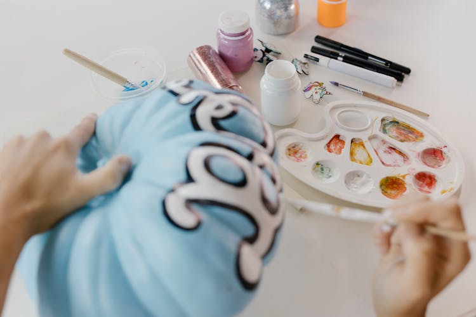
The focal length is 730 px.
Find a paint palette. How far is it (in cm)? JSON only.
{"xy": [372, 155], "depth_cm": 84.6}
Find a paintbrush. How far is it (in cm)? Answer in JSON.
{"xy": [381, 99], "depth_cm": 91.1}
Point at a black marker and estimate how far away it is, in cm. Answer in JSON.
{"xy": [361, 53], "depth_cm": 96.7}
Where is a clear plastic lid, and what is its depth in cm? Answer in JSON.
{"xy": [133, 71], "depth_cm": 99.3}
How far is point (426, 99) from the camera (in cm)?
90.9
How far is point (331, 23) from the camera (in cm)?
102.0
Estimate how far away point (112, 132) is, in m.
0.718
